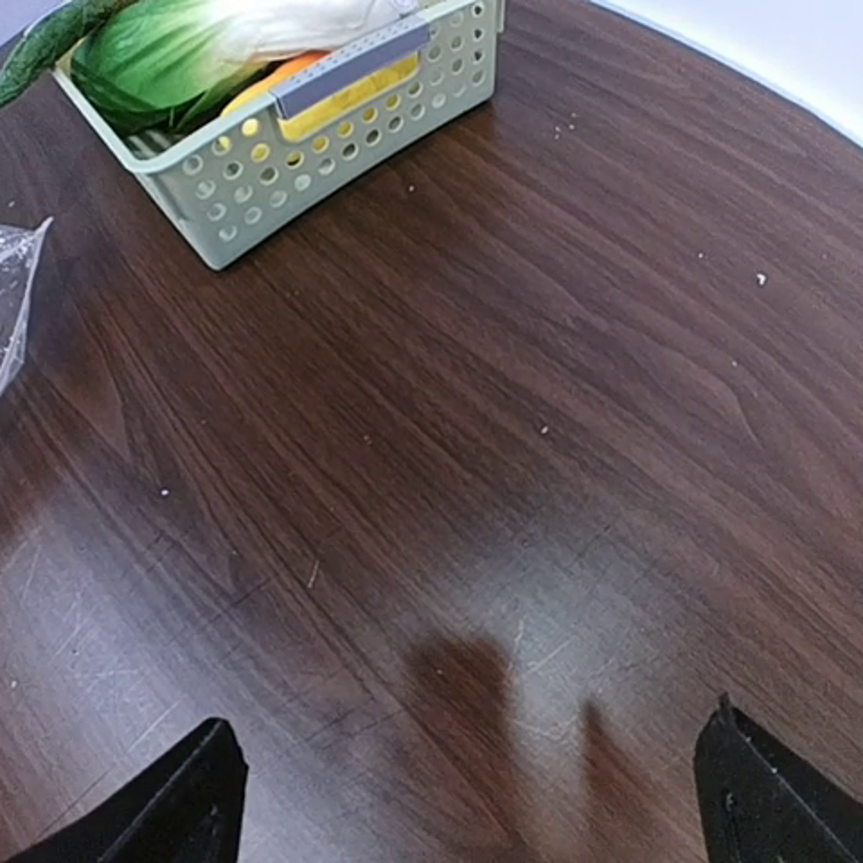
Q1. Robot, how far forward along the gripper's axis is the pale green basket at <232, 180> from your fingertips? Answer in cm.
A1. That'd be 19.5 centimetres.

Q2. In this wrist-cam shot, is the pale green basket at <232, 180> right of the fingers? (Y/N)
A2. N

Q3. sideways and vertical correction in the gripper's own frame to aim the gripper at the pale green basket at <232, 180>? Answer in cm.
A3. Shift 10.0 centimetres to the left and 9.0 centimetres up.

